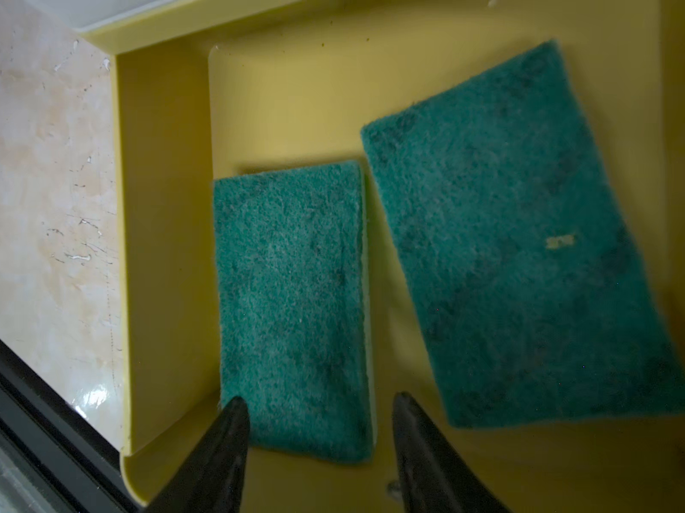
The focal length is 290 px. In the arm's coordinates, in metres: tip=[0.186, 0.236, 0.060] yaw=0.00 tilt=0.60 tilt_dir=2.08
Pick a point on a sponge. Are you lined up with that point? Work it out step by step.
Sponge: pixel (547, 340)
Spot straight below the gripper: (339, 389)
Gap right in the image: about 0.070 m
Gap up in the image: about 0.023 m
Image right, in the arm's axes = (cos(yaw), sin(yaw)) = (cos(0.00), sin(0.00)) = (1.000, 0.000)
Image up, in the arm's axes = (-sin(yaw), cos(yaw)) = (0.000, 1.000)
Move = gap right * image right + gap up * image up = 0.070 * (1.000, 0.000) + 0.023 * (0.000, 1.000) = (0.070, 0.023) m
Target = tip + move = (0.186, 0.236) + (0.070, 0.023) = (0.256, 0.259) m
Distance to move = sqrt(0.070^2 + 0.023^2) = 0.074 m
Lined up (within 0.02 m)? 0.074 >= 0.02, so no
